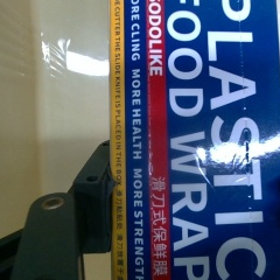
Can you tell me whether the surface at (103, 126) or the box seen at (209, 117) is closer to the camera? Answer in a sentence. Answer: Comparing how far the surface at (103, 126) and the box seen at (209, 117) are from the camera, the nearer is the box seen at (209, 117).
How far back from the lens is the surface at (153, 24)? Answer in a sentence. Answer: In camera coordinates, the surface at (153, 24) has a depth of 0.080 meters.
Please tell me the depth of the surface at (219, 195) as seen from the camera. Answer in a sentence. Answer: Along the camera's viewing axis, the surface at (219, 195) is 0.076 meters out.
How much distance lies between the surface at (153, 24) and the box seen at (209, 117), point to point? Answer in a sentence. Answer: The distance separating the surface at (153, 24) and the box seen at (209, 117) is roughly 0.034 meters.
